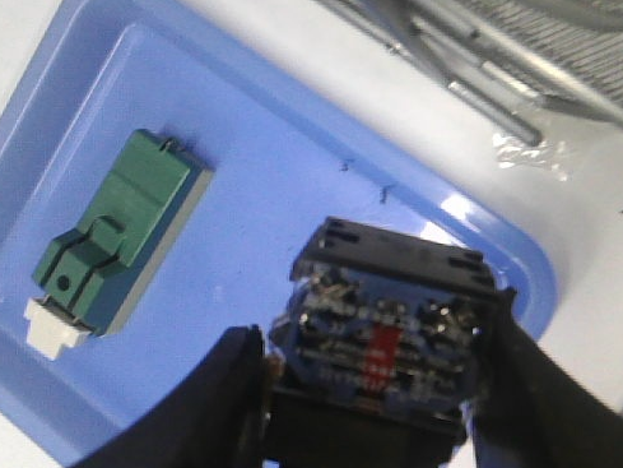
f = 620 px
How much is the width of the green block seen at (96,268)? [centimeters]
5.0 centimeters
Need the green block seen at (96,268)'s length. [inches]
4.4 inches
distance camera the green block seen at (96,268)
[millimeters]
347 millimeters
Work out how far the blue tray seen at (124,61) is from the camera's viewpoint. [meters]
0.390 meters
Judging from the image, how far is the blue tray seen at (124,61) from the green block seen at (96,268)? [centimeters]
13.2 centimeters
